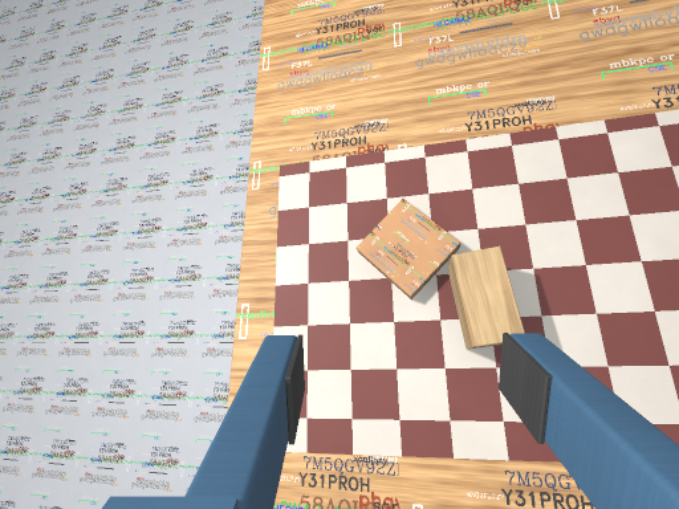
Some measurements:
| line length point [145, 382] to the box seen at [407, 248] | 53.0 inches. |
| distant one of the block seen at [484, 297], the box seen at [407, 248] | The box. |
| depth at point [116, 403] | 54.1 inches. |
| point [578, 169] / the block seen at [484, 297] distance | 8.2 inches. |
